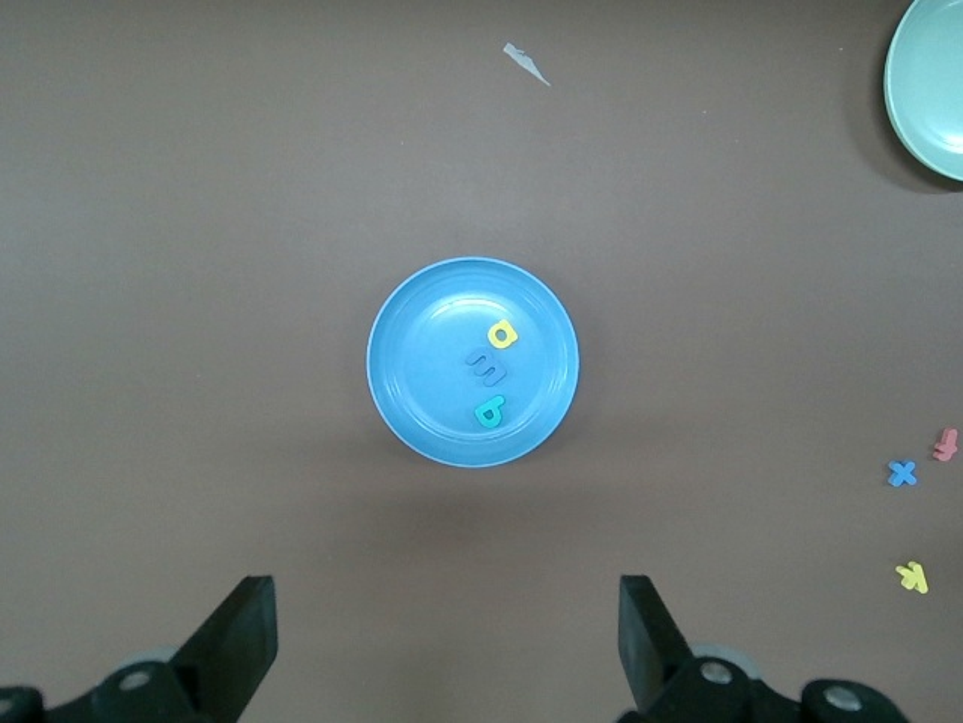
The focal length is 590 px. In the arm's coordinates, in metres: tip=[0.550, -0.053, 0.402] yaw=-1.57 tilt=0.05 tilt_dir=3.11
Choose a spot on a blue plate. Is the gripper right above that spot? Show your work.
Blue plate: at (473, 347)
Going straight down, the gripper lands at: (476, 375)
Offset right in the image ~ -0.003 m
Offset up in the image ~ 0.027 m
Image right, in the arm's axes = (cos(yaw), sin(yaw)) = (cos(-1.57), sin(-1.57)) = (0.001, -1.000)
Image up, in the arm's axes = (-sin(yaw), cos(yaw)) = (1.000, 0.001)
Move = offset right * image right + offset up * image up = -0.003 * (0.001, -1.000) + 0.027 * (1.000, 0.001) = (0.027, 0.003) m
Goal = tip + move = (0.550, -0.053) + (0.027, 0.003) = (0.577, -0.050) m
Length of the move = sqrt(0.027**2 + 0.003**2) = 0.027 m
Lined up (within 0.02 m)? 0.027 >= 0.02, so no
